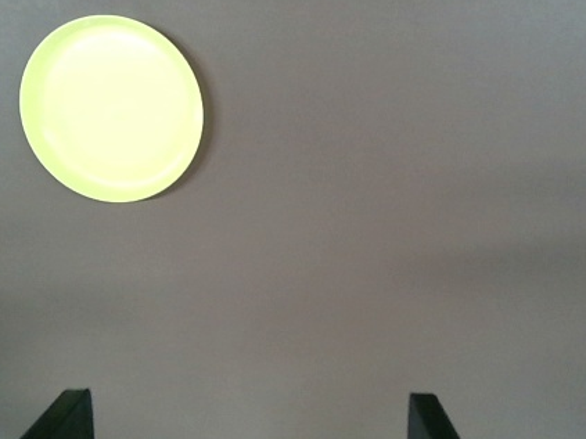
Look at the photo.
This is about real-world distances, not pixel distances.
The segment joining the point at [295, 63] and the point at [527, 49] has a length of 228 mm.
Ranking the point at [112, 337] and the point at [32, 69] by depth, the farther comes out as the point at [112, 337].
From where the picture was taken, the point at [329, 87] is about 538 mm away.
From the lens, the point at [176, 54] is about 518 mm away.
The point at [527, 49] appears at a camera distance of 523 mm.
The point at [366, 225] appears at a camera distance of 576 mm.
